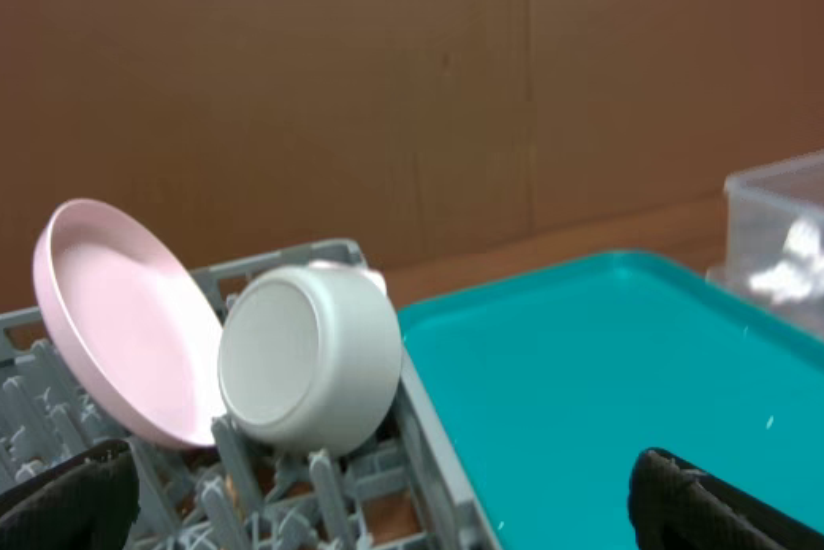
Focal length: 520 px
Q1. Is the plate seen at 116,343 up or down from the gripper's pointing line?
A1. Down

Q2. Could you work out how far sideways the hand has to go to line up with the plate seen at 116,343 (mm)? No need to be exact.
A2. 173 millimetres left

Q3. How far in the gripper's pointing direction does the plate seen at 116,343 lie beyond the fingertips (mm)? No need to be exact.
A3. About 208 millimetres

